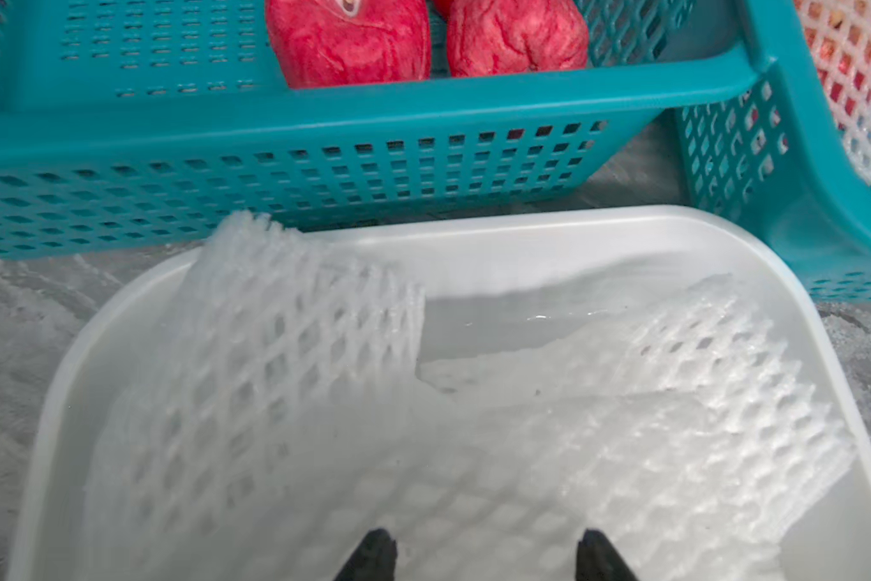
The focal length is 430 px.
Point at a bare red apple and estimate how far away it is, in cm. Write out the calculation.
Location: (346, 11)
Edges: (267, 21), (428, 21)
Apparent span = 428 − 267 = 161 px
Real span ≈ 6.5 cm
Distance = focal length × real span ÷ apparent span = 430 × 6.5 ÷ 161 = 17.4 cm
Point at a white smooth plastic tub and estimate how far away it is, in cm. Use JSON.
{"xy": [495, 269], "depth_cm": 17.2}
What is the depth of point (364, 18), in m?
0.17
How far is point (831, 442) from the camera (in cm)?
13.6
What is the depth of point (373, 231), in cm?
14.9
